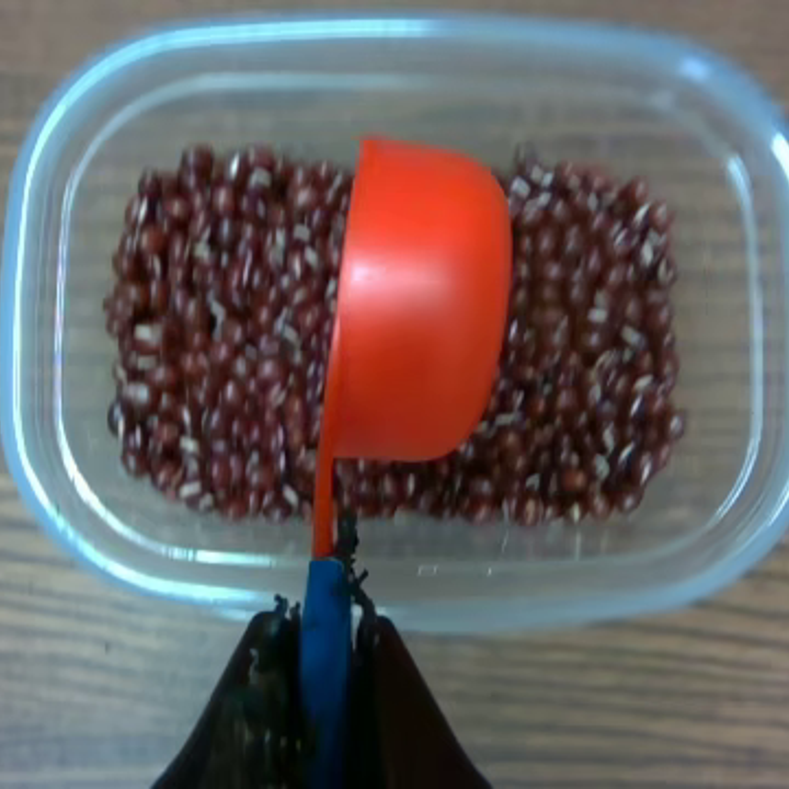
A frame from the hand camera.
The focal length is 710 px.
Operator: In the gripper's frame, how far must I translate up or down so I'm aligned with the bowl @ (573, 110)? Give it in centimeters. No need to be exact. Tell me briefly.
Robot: Shift 6 cm up.
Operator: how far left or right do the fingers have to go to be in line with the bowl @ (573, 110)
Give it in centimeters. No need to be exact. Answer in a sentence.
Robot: I need to move sideways to line up with the bowl @ (573, 110), and the move is 7 cm to the right.
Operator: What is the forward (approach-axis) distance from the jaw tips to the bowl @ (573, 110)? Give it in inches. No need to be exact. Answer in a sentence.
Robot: The fingertips would draw even with the bowl @ (573, 110) after a forward move of 6 in.
